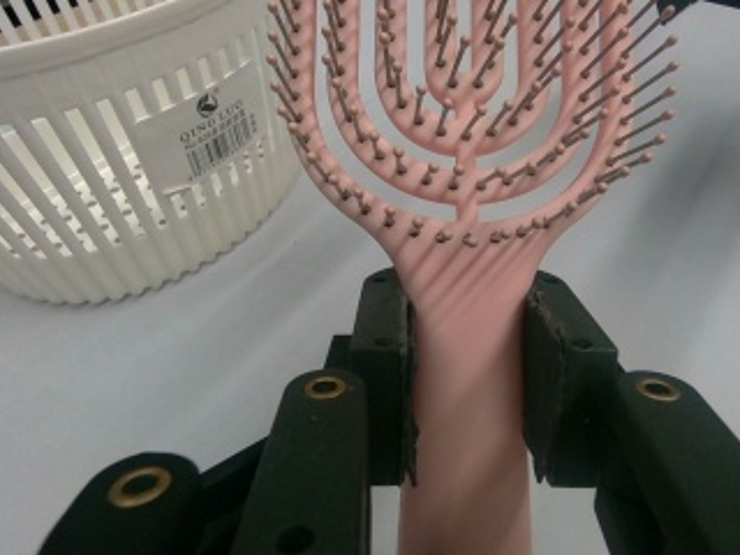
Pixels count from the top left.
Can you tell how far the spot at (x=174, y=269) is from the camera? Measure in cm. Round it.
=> Around 20 cm
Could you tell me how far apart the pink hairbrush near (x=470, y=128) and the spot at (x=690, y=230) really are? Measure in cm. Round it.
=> Around 20 cm
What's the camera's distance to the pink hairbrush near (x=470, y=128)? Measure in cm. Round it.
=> Around 8 cm
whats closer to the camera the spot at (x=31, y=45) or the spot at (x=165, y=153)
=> The spot at (x=31, y=45)
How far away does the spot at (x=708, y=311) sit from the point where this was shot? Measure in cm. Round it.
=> Around 19 cm
